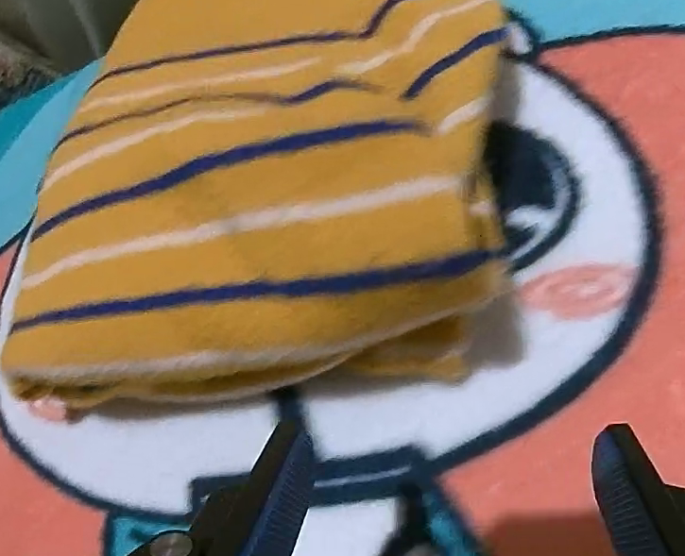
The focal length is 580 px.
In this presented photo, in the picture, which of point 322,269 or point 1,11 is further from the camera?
point 1,11

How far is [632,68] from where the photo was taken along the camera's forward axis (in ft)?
0.748

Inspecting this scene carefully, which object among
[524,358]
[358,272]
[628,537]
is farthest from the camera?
[524,358]

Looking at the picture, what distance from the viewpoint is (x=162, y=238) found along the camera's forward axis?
0.193m

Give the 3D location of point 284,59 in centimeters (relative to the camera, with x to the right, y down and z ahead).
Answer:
(-2.5, -8.6, 21.9)

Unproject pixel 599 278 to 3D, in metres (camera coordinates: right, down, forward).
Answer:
(0.091, 0.000, 0.192)

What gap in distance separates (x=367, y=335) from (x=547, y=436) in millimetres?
69

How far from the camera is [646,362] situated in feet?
0.565

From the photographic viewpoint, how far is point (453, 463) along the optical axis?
0.183m

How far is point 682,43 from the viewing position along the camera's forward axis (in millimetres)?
221

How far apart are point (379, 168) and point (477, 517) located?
0.112 m

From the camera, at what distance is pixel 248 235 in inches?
6.80

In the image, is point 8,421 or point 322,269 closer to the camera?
point 322,269

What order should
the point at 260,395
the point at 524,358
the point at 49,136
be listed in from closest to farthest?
the point at 524,358
the point at 260,395
the point at 49,136

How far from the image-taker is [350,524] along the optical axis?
0.186 meters

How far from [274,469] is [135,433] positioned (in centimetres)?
16.0

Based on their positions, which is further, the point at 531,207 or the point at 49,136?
the point at 49,136

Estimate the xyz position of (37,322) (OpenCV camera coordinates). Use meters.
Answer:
(-0.122, 0.017, 0.207)

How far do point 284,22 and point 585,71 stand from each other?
13.8cm

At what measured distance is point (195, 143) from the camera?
187mm

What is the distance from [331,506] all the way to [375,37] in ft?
0.570

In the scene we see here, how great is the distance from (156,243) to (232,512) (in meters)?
0.124

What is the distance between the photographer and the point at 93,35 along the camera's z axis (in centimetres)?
45.3
